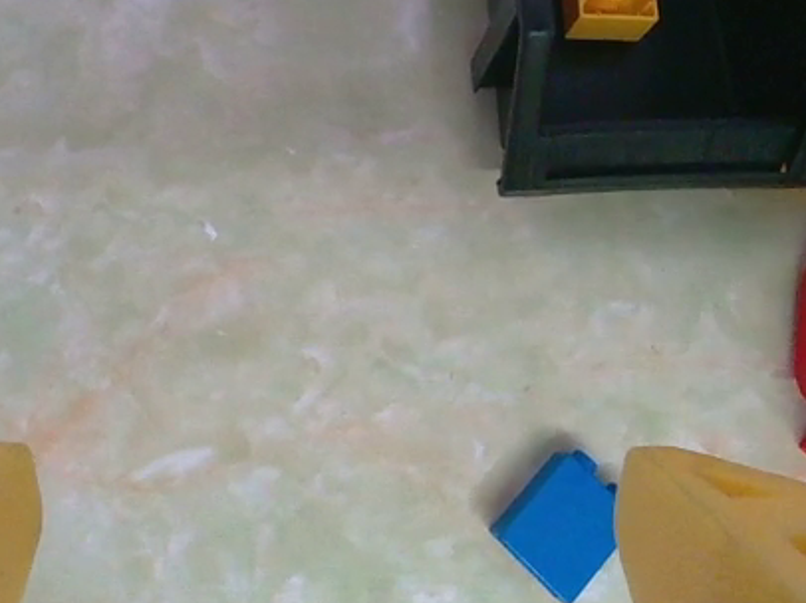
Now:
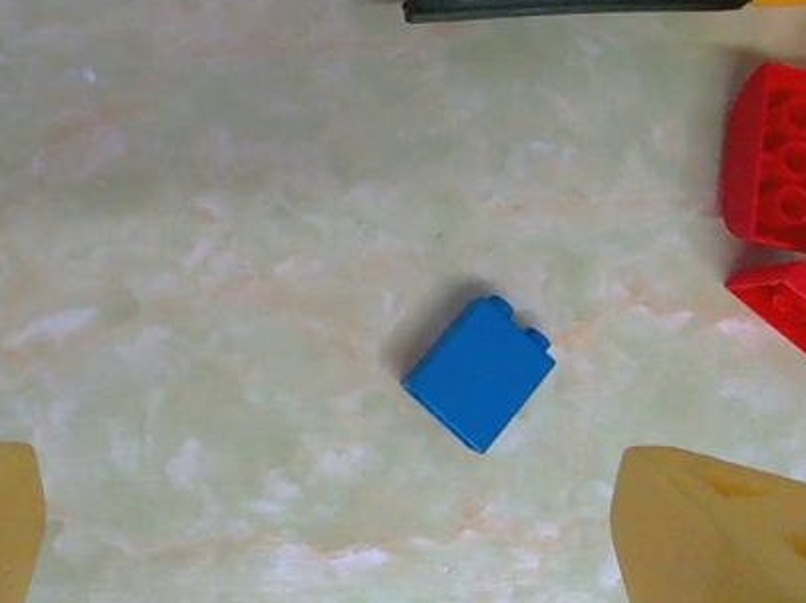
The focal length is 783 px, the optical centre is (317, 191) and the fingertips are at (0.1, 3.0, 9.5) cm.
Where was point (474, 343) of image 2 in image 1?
[559, 495]
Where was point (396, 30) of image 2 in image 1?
[487, 196]
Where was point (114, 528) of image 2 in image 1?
out of view
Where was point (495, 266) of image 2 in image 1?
[578, 420]
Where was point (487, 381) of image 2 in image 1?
[572, 535]
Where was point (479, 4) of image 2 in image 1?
[568, 183]
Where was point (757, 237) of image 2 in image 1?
out of view
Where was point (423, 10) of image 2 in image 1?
[516, 188]
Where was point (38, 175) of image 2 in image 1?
[165, 322]
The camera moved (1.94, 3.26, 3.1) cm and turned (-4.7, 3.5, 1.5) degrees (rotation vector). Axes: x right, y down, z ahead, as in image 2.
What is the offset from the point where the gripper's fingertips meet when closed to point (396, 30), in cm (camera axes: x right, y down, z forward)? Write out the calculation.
Same point in image 1: (487, 196)
Lens distortion: small
Corrected for the turn = (487, 196) rotated by (4.7, -3.5, -1.5) degrees = (437, 128)
Shift in y = 128 - 30 = 98 px
Pixels from centre = 128 - 191 = -63 px
Depth = (focal length * move down - pixels from centre * move ahead) / shift = (783 * 3.26 - (-63) * 3.1) / 98 = (2552.58 - (-195.3)) / 98 = 2747.88 / 98 = 28.0 cm
Right of the camera = (x - centre x) * depth / focal length = (396 - 317) * 28.0 / 783 = 2.8 cm
Down from the camera = (y - centre y) * depth / focal length = (30 - 191) * 28.0 / 783 = -5.8 cm
From the fingertips = (right, down, depth) - fingertips = (2.8, -5.8, 28.0) - (0.1, 3.0, 9.5) = (2.7, -8.8, 18.5) cm
Between the fingers? no
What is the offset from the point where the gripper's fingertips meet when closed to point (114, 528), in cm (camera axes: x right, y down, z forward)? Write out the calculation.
Same point in image 1: out of view, so can't triangulate
Depth by eye ~ 24.3 cm
Right of the camera ~ -6.4 cm
Down from the camera ~ 10.6 cm
From the fingertips = (right, down, depth) - fingertips = (-6.4, 10.6, 24.3) - (0.1, 3.0, 9.5) = (-6.5, 7.6, 14.8) cm
Between the fingers? no
